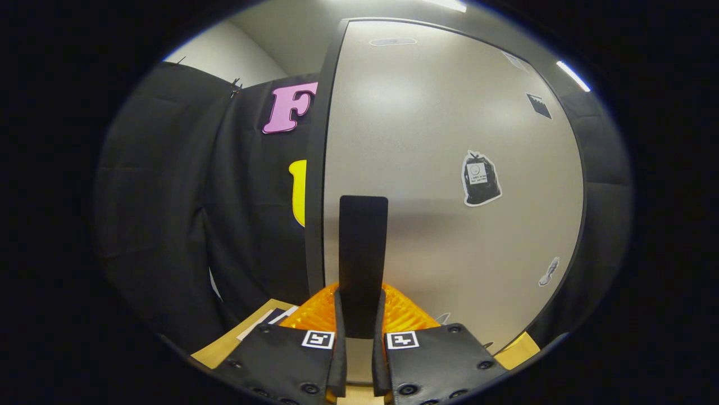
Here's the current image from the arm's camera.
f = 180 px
How far is the surface at <206, 219> from where the picture was taken?
[A] 68.1cm [B] 9.5cm [C] 35.3cm [D] 18.3cm
=> A
which is nearer, the surface at <213, 249> or the cabinet door @ <450, 168>
[A] the cabinet door @ <450, 168> [B] the surface at <213, 249>
=> A
Estimate the true distance between the surface at <206, 219> and the surface at <441, 220>.
[A] 50.7cm [B] 102.7cm
=> B
how far is the surface at <213, 249> from the cabinet door @ <450, 168> in real life
[A] 167.5cm [B] 263.9cm [C] 67.5cm [D] 106.3cm
=> D
Who is nearer to the camera, the surface at <290, 248> or the surface at <441, 220>?
[A] the surface at <441, 220> [B] the surface at <290, 248>
=> A
What's the spatial distance between the surface at <462, 261> and the surface at <422, 143>?
[A] 13.4cm [B] 6.9cm
=> A
